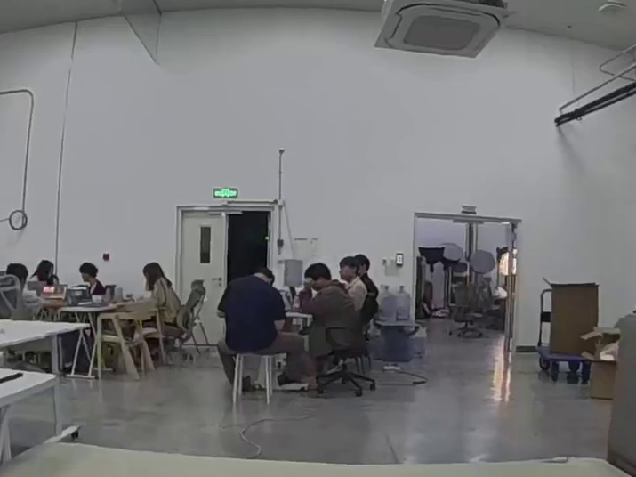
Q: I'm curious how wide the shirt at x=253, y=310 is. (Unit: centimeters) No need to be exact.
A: The shirt at x=253, y=310 is roughly 54 centimeters across.
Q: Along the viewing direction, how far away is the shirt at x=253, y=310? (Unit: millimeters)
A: The shirt at x=253, y=310 is at a depth of 4049 millimeters.
